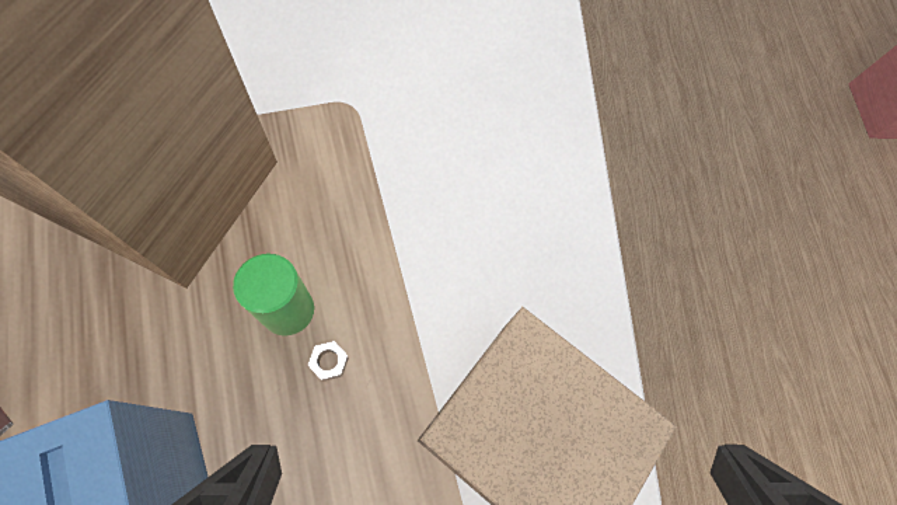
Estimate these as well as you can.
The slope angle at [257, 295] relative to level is 0°.
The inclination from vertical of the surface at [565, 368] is 90°.
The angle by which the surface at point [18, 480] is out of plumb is 90°.
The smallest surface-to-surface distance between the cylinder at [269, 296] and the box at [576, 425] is 7.7 centimeters.
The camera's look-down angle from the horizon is 68°.
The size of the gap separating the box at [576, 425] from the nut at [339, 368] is 4.7 centimeters.
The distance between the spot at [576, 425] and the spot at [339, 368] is 11.0 centimeters.
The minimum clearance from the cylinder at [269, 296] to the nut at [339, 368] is 1.2 centimeters.
